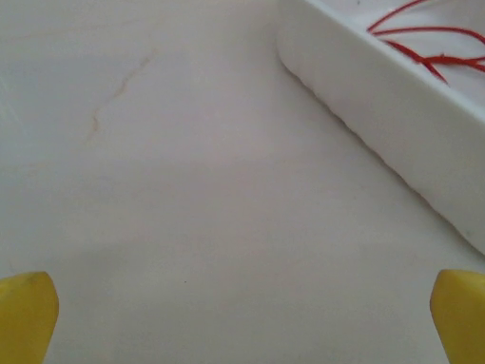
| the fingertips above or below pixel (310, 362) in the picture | Above. |
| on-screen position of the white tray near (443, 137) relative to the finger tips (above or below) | Above. |
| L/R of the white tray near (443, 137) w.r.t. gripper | Right. |
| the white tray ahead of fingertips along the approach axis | 57 mm. |
